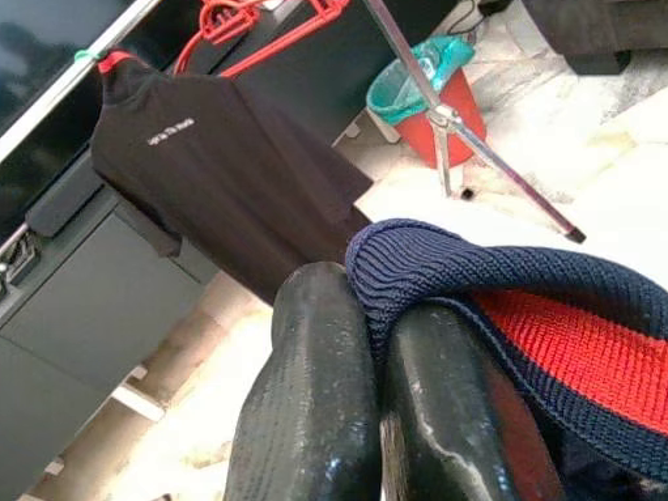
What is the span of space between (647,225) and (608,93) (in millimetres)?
419

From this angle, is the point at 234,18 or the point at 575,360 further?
the point at 234,18

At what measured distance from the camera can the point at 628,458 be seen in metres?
0.06

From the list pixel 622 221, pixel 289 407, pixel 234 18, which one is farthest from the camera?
pixel 622 221

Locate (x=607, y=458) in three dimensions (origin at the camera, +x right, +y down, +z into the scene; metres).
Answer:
(0.034, 0.026, 0.066)

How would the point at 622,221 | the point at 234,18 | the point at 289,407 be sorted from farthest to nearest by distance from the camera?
the point at 622,221
the point at 234,18
the point at 289,407

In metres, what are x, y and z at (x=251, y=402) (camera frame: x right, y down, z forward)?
(-0.010, 0.019, 0.065)

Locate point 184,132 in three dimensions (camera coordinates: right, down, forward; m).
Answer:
(-0.229, -0.181, 0.815)

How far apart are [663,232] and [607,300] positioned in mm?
1051

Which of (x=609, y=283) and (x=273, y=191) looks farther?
(x=273, y=191)

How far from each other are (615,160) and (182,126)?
880 mm

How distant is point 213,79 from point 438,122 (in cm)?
47.5

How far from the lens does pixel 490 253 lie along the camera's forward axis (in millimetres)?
74

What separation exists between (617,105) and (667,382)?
1.33 meters

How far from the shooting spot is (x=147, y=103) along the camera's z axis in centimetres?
79.2

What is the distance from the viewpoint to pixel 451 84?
1.28 meters

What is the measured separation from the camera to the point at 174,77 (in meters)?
0.77

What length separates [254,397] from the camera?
0.214 feet

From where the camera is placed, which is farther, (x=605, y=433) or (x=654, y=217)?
(x=654, y=217)

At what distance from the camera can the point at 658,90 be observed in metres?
1.16

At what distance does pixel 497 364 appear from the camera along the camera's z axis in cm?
6.9

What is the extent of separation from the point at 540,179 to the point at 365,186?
0.56 meters

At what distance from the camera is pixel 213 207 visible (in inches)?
35.78
